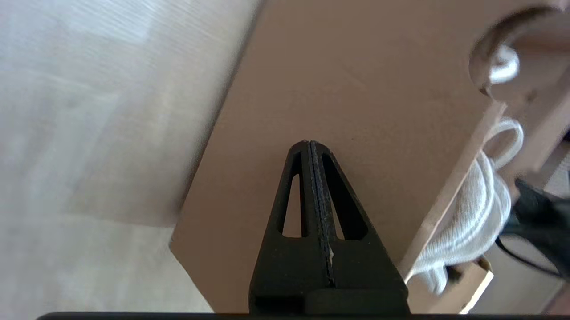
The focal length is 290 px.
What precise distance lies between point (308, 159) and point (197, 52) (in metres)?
0.108

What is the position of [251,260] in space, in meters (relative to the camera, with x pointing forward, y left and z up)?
(0.153, 0.018, -0.051)

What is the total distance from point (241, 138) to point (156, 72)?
5.9cm

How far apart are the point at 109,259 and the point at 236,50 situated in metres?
0.167

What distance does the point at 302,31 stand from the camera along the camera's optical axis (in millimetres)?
149

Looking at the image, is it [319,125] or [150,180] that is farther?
[150,180]

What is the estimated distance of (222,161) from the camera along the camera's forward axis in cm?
17.6

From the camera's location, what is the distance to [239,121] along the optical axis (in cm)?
17.2

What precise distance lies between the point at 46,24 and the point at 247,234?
131mm

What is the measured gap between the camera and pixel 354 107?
0.411 ft

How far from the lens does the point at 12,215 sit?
0.147 meters

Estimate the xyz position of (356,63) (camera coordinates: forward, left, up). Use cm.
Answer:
(12.7, -3.1, 4.4)

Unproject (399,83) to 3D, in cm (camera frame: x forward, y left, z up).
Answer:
(11.3, -4.4, 3.2)

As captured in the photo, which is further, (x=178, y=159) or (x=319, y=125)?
(x=178, y=159)

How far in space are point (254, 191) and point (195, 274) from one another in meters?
0.072

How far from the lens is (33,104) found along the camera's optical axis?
13.2 cm

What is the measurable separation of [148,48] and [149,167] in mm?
74

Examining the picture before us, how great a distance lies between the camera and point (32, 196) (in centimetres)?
14.9

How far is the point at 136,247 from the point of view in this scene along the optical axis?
211mm

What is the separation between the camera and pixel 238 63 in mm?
193

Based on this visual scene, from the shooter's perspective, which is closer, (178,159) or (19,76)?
(19,76)
